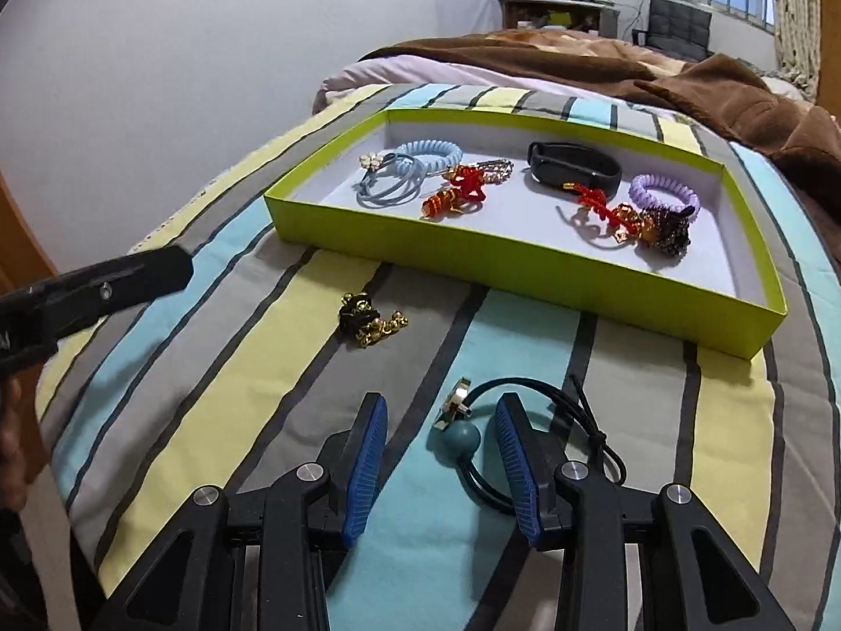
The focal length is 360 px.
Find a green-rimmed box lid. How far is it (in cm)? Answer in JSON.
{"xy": [578, 261], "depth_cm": 12.9}
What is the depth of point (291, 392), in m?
0.139
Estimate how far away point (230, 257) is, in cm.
20.7
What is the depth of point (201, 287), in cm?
19.1
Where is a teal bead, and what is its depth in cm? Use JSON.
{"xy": [462, 437], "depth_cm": 11.2}
